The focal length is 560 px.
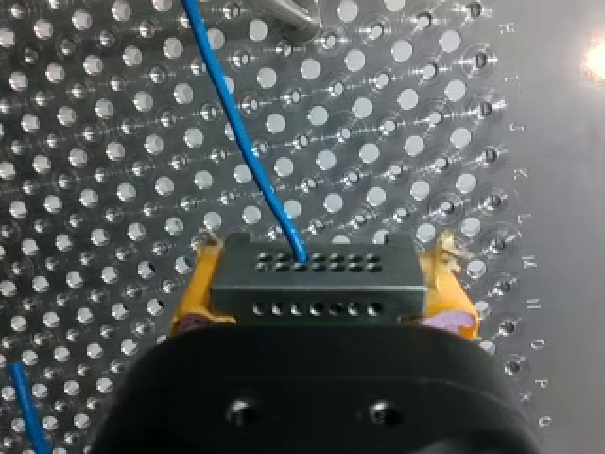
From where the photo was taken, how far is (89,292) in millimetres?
299

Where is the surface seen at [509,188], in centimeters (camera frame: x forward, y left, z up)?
(25.0, -9.2, 1.7)

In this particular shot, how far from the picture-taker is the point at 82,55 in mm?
270

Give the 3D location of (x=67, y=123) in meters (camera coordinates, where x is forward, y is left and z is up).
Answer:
(0.280, 0.114, 0.050)

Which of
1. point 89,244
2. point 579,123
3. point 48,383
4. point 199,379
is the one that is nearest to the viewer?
point 199,379

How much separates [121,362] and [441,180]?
0.630 ft

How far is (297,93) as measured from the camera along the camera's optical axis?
0.844ft

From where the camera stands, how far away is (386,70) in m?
0.247

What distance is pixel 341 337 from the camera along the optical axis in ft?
0.283

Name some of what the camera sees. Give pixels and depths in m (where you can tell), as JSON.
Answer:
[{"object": "perforated table", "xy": [59, 142], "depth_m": 0.283}, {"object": "blue cable", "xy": [242, 142]}, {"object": "connector", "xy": [314, 279], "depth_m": 0.117}]

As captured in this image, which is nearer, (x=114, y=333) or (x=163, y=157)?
(x=163, y=157)

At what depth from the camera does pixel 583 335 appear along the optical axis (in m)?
0.260

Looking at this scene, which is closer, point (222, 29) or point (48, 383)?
point (222, 29)

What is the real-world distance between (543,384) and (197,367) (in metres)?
0.235

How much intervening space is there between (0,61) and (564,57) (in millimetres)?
257

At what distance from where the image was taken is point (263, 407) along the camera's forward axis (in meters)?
0.074

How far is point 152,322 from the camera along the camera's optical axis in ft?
0.975
